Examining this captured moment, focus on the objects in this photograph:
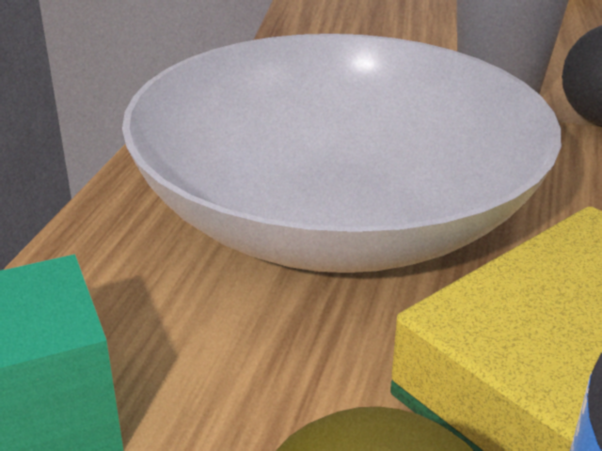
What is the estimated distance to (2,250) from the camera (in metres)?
1.015

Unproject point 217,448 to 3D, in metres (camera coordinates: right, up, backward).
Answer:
(-0.028, -0.074, -0.283)

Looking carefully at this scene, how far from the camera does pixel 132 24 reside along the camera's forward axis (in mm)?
2360

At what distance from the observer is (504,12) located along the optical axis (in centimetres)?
45.5

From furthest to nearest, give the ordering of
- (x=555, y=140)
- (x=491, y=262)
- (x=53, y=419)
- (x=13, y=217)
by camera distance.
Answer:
(x=13, y=217) > (x=555, y=140) > (x=491, y=262) > (x=53, y=419)

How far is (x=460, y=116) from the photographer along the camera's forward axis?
431mm

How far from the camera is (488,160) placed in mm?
406

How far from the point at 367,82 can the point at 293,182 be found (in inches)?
3.05

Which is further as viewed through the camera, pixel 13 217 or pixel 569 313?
pixel 13 217

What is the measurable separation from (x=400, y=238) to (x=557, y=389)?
0.078 meters

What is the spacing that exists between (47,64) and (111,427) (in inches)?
35.82

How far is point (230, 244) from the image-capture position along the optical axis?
0.332m

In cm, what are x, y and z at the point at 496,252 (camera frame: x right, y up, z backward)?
(8.6, -1.2, -37.8)

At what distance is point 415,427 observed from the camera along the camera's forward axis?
204 mm

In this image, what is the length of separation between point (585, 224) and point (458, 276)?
5.8cm

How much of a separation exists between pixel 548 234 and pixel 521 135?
84mm

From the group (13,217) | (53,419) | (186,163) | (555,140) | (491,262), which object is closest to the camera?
(53,419)

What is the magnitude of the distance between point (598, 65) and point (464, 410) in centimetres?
25.0

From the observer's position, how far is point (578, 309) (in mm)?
287

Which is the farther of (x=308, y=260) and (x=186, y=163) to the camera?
(x=186, y=163)

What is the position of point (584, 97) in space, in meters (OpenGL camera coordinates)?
(0.152, 0.069, -0.459)

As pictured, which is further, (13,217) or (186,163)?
(13,217)

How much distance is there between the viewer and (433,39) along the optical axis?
59.2 centimetres
